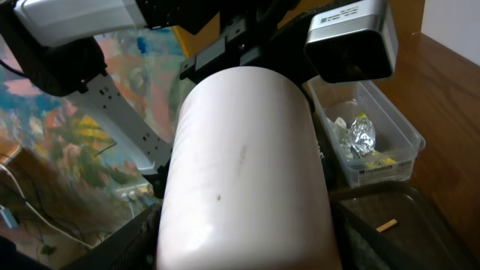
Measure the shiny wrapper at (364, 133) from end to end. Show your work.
True size: about 6.3 cm
Edge pixels: (351, 147), (373, 125)
Size in the image = sqrt((373 - 351)^2 + (147 - 125)^2) = 31 px
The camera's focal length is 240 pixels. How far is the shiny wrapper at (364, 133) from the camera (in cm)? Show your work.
Depth = focal length * true size / size in the image = 240 * 6.3 / 31 = 48.8 cm
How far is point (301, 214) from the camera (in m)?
0.07
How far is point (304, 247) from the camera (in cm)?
6.4
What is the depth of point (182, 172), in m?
0.08
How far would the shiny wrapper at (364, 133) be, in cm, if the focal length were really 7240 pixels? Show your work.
Depth = focal length * true size / size in the image = 7240 * 6.3 / 31 = 1471.4 cm
